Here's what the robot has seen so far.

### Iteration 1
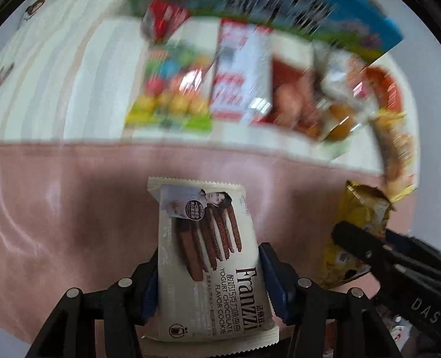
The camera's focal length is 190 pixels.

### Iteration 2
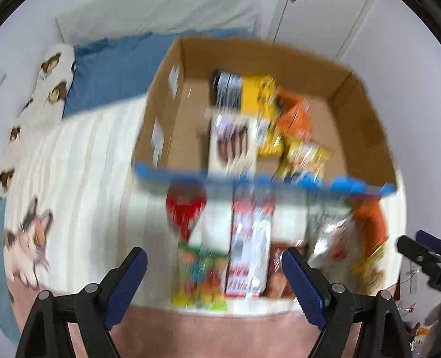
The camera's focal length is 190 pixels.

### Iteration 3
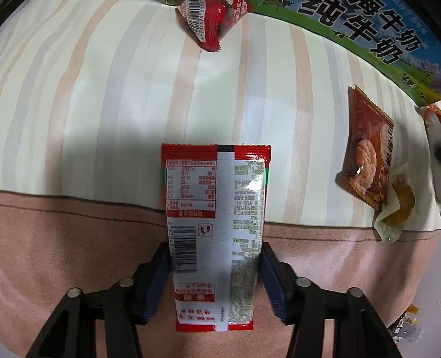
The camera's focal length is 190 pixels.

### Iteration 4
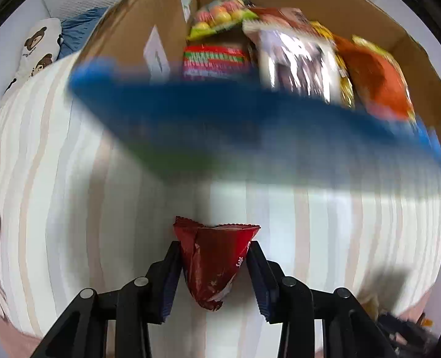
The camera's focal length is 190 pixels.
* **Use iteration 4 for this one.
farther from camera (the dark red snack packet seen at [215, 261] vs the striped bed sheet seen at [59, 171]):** The striped bed sheet
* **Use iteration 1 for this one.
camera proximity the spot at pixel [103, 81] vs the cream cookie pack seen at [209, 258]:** The cream cookie pack seen at [209, 258]
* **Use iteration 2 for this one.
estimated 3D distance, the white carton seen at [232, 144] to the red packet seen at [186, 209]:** 10.5 cm
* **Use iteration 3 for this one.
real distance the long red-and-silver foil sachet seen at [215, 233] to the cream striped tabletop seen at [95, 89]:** 11.7 cm
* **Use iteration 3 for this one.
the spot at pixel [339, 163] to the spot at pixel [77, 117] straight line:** 17.7 cm
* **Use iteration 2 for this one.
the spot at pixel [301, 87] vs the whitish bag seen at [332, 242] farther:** The spot at pixel [301, 87]
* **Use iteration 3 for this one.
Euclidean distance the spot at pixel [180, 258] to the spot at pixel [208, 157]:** 5.7 cm
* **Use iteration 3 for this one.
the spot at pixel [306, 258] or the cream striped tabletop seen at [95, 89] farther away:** The spot at pixel [306, 258]
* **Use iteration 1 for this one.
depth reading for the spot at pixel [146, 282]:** 7.2 cm
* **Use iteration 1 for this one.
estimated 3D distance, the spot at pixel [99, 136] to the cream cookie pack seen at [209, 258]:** 24.0 cm
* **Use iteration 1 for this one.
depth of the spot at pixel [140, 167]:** 23.7 cm
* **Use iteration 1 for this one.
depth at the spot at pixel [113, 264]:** 20.6 cm
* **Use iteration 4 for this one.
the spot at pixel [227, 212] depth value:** 12.6 cm
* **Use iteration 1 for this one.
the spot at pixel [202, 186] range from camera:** 11.8 cm
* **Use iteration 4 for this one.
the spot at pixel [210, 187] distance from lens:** 12.8 cm
